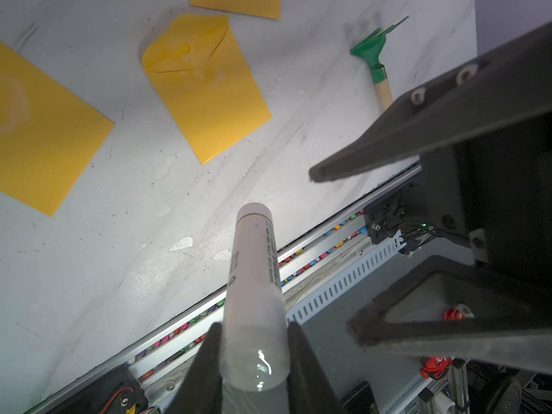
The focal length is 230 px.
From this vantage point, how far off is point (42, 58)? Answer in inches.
7.7in
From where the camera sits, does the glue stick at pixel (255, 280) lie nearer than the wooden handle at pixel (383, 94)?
yep
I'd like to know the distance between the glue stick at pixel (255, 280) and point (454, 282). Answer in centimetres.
9.8cm
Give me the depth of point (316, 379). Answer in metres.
0.068m
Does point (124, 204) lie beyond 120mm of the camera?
yep
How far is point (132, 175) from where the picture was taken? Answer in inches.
9.7in
